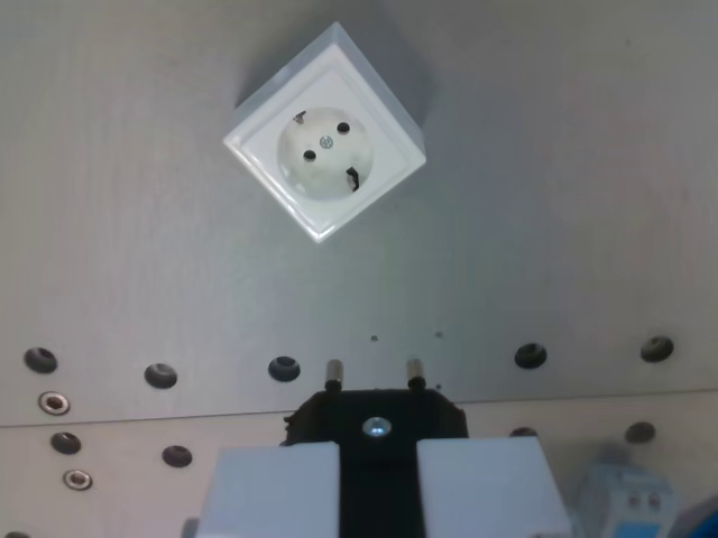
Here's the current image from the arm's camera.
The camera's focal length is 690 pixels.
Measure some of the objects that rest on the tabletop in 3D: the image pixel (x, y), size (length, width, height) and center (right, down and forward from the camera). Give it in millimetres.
white power socket: [325, 135], [61, 61, 53], [-13, -62, 302] mm

